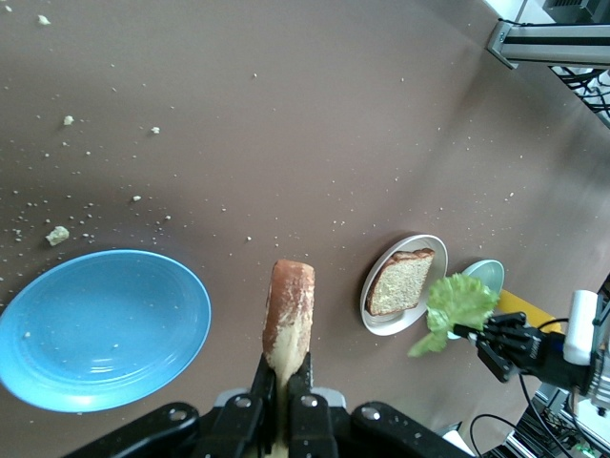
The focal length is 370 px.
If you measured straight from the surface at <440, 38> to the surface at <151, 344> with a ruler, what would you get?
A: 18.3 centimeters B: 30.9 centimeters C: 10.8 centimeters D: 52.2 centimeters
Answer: D
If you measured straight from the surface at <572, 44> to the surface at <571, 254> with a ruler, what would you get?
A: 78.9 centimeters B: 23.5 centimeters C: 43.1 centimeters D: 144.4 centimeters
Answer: A
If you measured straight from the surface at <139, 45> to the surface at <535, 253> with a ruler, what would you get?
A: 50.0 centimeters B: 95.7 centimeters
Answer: B
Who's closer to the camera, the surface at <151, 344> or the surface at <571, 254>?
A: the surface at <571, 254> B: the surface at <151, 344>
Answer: B
